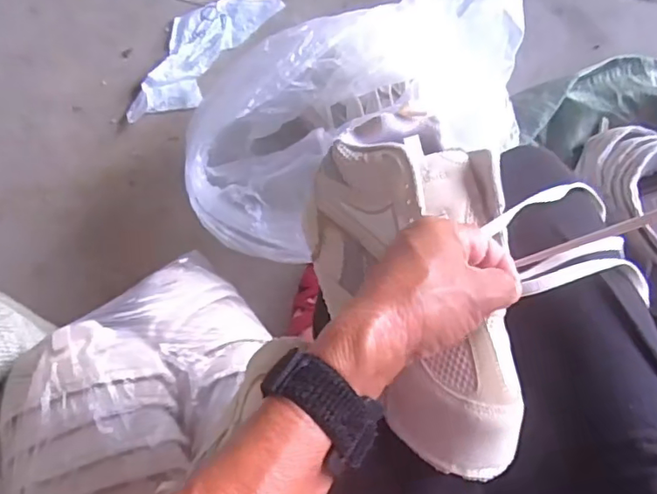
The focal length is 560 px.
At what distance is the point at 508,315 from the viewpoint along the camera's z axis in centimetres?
35.3

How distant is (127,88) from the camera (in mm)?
926

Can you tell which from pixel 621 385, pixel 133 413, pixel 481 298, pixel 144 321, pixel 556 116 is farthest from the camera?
pixel 556 116

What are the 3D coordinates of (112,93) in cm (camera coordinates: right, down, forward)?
(-35.1, -25.0, 92.1)

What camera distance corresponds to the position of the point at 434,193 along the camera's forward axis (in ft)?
1.194

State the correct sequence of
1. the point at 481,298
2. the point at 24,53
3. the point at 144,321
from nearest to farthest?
the point at 481,298 < the point at 144,321 < the point at 24,53

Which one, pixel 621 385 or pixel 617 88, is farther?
pixel 617 88

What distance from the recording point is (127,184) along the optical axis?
0.867 metres

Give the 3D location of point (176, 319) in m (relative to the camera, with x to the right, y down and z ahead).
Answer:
(-0.173, 0.082, 0.656)

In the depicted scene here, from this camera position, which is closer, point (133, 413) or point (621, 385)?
point (621, 385)

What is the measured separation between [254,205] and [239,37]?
403 millimetres

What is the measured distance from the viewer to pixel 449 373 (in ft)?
1.053

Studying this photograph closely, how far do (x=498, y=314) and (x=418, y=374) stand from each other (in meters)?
0.073

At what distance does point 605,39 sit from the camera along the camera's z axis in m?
0.877

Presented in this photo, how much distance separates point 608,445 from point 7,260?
2.710 ft

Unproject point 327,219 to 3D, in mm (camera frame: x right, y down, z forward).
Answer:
(-1, -19, 384)

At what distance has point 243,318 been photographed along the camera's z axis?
0.685 meters

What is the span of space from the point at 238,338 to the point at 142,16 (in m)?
0.641

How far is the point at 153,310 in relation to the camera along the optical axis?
25.71 inches

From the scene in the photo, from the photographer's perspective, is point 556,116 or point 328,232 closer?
point 328,232

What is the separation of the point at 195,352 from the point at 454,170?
0.377 meters

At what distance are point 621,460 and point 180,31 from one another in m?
0.911

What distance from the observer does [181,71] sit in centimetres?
91.6
